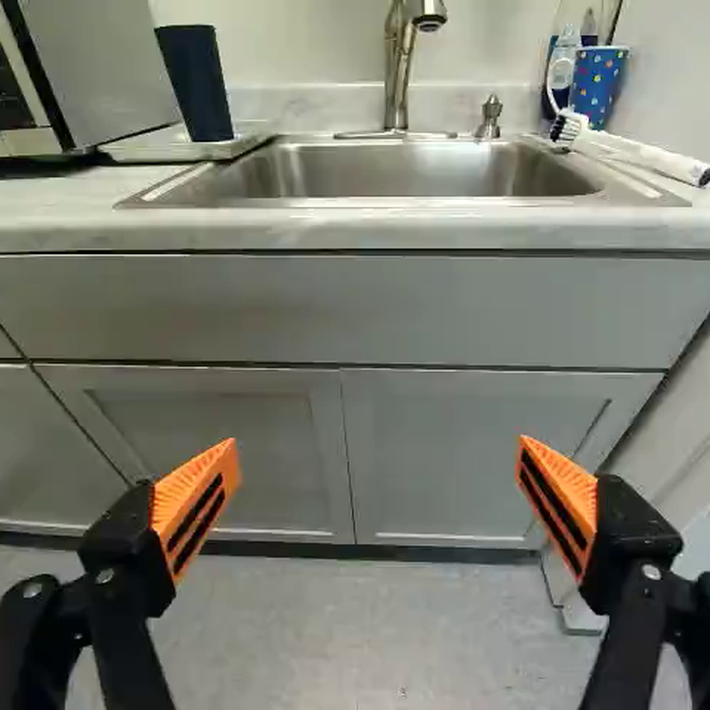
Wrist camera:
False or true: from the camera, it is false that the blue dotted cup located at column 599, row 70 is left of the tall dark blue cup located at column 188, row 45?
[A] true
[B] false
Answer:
[A] true
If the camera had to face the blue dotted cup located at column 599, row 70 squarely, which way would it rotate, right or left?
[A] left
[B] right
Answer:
[B] right
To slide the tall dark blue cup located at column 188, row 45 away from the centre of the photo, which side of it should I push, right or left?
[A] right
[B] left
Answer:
[A] right
